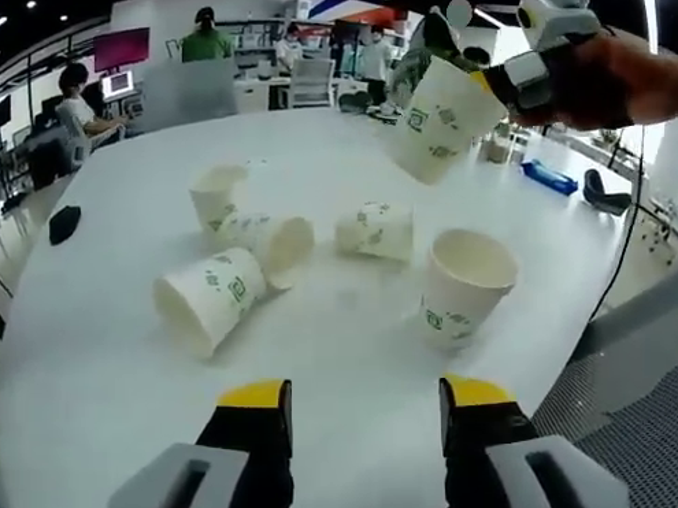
Estimate depth: point <189, 217>. I need it in m. Number only.
0.384
For point <281, 8> and point <586, 377>, whose distance to the camera is larger?
point <281, 8>
I want to know how far point <133, 338> is from the camera. I need it in m. Number only.
0.219
2 m — is point <604, 185> closer than that to the camera? Answer yes or no.
yes
